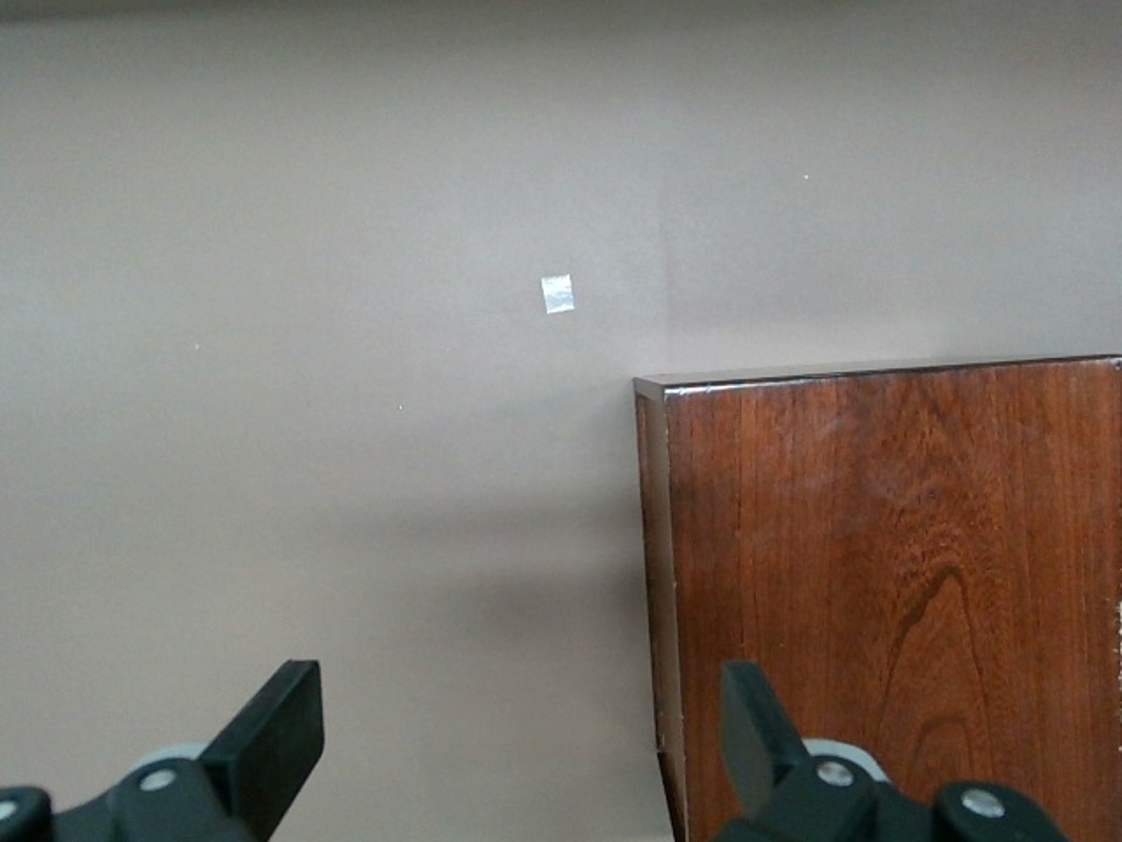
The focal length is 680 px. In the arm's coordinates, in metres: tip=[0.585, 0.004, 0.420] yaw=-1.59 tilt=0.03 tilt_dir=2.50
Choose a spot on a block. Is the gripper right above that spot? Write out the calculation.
Block: pixel (894, 535)
Where the gripper would land: (564, 444)
Offset right in the picture ≈ 0.191 m
Offset up in the picture ≈ -0.026 m
Picture right, in the arm's axes = (cos(yaw), sin(yaw)) = (cos(-1.59), sin(-1.59)) = (-0.019, -1.000)
Picture up, in the arm's axes = (-sin(yaw), cos(yaw)) = (1.000, -0.019)
Move = offset right × picture right + offset up × picture up = 0.191 × (-0.019, -1.000) + (-0.026) × (1.000, -0.019) = (-0.030, -0.191) m
New position = tip + move = (0.585, 0.004) + (-0.030, -0.191) = (0.555, -0.187) m
Length of the move = √((-0.030)² + (-0.191)²) = 0.193 m
Lined up (within 0.02 m)? 0.193 ≥ 0.02, so no
